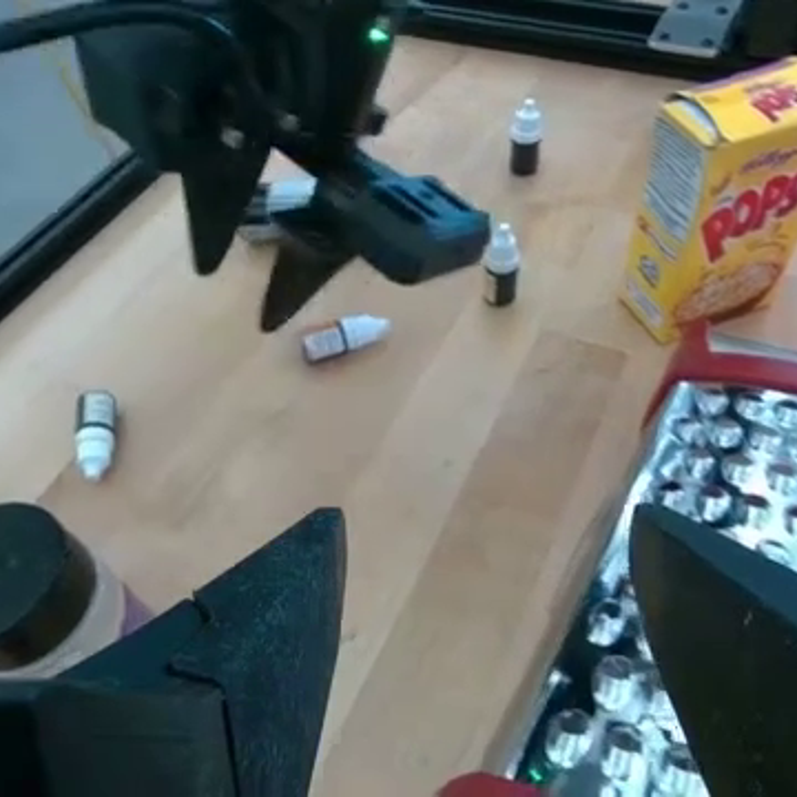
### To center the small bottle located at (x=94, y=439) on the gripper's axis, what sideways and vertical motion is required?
left 166 mm; down 77 mm

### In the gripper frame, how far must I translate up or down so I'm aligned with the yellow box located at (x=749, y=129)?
up 62 mm

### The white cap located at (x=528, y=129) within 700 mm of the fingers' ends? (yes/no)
yes

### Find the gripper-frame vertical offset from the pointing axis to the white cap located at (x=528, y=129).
up 65 mm

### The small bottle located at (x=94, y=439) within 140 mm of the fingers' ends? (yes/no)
no

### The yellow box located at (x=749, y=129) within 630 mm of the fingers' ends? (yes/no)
yes

